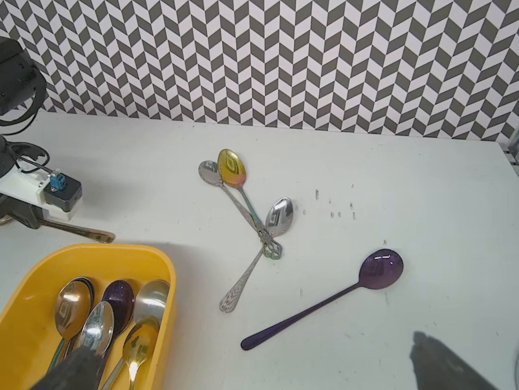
Should the gripper move right or left so that it ends up farther from the silver spoon located at (280, 216)? -> left
Express, in the camera's frame, the shift needed to bring the silver spoon located at (280, 216) to the location of the purple spoon located at (381, 268): left/right, up/down, forward/back. A rough figure will do. -> right 4 in, down 2 in, back 3 in
Based on this photo, does the end effector appear left of the gold spoon located at (143, 335)? Return a boolean. -> false
Image-space vertical direction needed to move the silver spoon located at (280, 216) onto the gold spoon located at (143, 335): up or down? -> down
